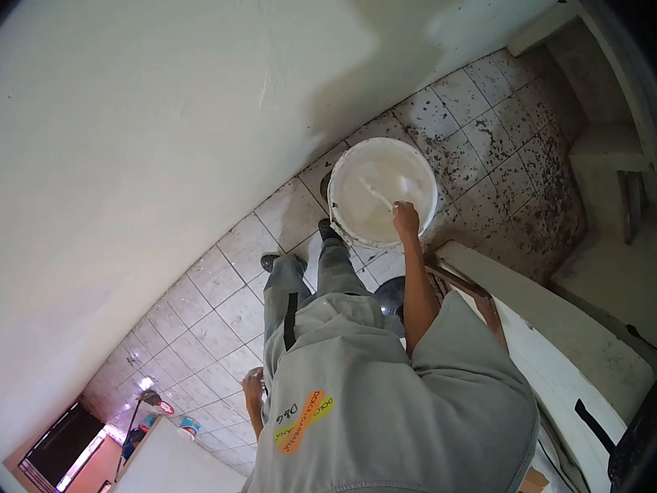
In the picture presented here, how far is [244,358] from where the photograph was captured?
1531mm

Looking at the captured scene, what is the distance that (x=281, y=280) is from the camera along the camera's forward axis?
0.983m

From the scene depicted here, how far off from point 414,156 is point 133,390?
3.346 meters

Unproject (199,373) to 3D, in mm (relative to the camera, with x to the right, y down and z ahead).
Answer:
(-1000, 997, 1606)

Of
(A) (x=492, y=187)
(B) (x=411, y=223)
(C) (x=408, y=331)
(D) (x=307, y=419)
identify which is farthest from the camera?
(A) (x=492, y=187)

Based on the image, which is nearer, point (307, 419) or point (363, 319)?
point (307, 419)

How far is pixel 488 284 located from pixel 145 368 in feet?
8.634

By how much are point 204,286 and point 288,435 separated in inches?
55.47

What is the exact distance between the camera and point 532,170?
111.7 centimetres

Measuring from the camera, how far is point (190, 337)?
153.1cm

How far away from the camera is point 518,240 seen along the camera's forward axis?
4.126 ft

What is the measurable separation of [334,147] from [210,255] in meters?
0.926

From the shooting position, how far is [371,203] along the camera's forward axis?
2.536 ft

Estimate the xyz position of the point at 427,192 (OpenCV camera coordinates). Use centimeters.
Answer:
(27.5, -15.2, 65.4)

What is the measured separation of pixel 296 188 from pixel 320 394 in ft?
3.689

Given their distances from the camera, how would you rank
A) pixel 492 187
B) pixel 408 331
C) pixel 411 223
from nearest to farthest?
pixel 408 331 → pixel 411 223 → pixel 492 187

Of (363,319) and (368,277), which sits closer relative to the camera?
(363,319)

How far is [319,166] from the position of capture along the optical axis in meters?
1.242

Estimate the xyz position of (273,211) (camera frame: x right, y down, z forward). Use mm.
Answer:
(-287, -186, 1300)

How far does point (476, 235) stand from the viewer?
1.295 metres

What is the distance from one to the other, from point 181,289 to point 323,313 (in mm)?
1371

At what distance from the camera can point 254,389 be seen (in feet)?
1.754

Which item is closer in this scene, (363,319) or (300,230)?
(363,319)
